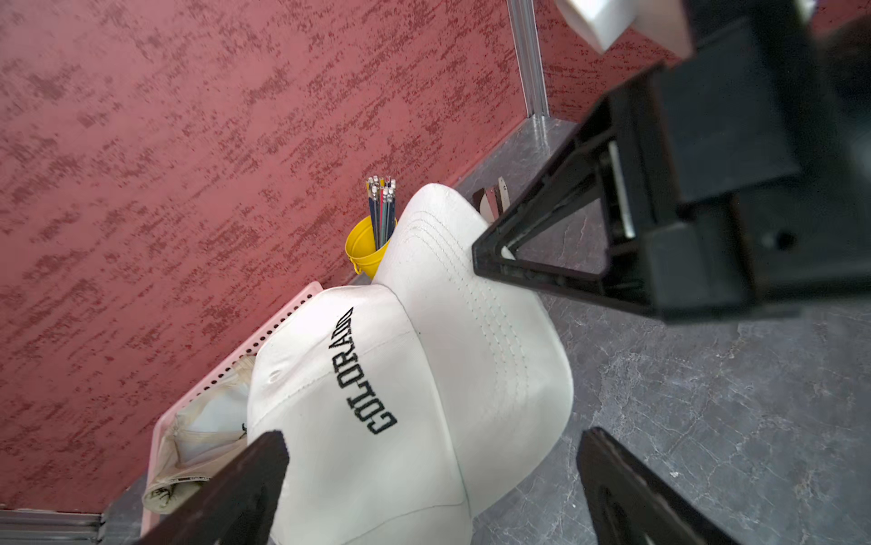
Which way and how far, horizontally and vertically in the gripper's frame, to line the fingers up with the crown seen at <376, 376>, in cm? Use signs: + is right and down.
(-3.1, 3.8)

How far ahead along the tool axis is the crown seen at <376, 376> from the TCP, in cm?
6.4

